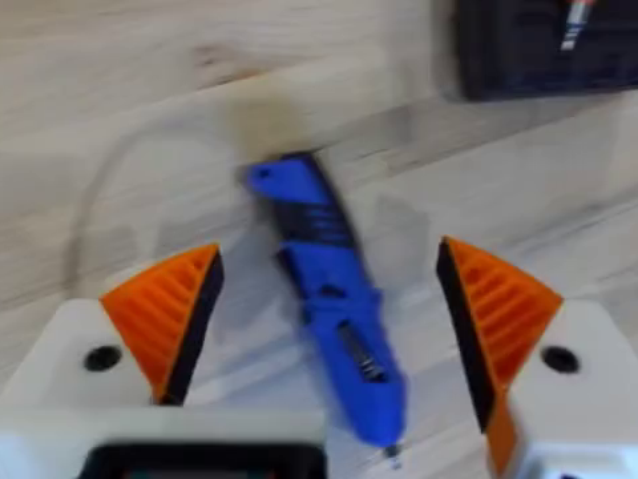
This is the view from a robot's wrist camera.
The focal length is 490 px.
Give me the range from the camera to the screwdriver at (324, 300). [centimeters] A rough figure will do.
approx. 30 centimeters

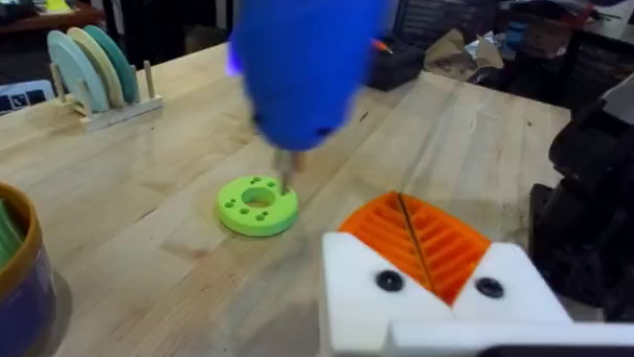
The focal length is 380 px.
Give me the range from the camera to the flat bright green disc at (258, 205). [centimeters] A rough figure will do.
approx. 44 centimeters

